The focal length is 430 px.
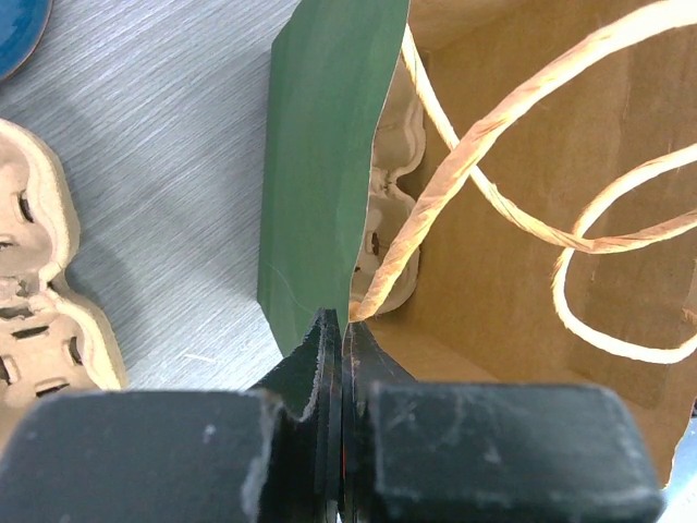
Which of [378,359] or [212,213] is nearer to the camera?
[378,359]

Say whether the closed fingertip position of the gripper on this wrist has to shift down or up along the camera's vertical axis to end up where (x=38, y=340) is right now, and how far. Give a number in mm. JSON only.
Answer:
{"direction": "down", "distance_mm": 35}

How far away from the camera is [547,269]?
0.693 feet

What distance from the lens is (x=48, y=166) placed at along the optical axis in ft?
0.80

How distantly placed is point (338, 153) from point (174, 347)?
26.4 cm

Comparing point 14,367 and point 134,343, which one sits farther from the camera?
point 134,343

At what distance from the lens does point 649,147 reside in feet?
0.56

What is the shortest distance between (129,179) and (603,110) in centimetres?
31.0

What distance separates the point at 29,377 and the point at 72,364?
2.7 cm

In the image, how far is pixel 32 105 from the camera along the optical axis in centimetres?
29.7

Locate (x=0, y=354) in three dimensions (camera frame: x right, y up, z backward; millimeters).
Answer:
(-236, -61, -286)

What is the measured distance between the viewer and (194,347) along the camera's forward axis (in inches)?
13.86

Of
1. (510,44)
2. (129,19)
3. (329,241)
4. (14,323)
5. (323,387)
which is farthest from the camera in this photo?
(129,19)

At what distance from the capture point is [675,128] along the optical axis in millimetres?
163

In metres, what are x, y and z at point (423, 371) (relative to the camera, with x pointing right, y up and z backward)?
(0.044, -0.064, -0.255)

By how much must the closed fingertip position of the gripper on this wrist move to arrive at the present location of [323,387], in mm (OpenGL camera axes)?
(-1, -5, 68)

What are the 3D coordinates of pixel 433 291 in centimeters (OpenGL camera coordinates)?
(6.1, -2.0, -30.7)

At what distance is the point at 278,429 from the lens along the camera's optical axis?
0.120 ft

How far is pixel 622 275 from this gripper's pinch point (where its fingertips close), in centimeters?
12.4

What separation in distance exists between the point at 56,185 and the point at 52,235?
3.0cm

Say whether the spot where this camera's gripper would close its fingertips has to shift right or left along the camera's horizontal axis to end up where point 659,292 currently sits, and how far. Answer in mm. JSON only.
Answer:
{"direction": "right", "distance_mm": 125}

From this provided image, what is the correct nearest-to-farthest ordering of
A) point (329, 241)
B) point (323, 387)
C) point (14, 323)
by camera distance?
point (323, 387), point (329, 241), point (14, 323)

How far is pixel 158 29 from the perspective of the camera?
31.6 centimetres

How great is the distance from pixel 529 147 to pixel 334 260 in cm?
13.9

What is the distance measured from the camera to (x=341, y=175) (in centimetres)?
14.5

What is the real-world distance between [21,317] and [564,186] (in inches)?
12.35

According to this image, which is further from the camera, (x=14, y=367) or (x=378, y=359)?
(x=14, y=367)
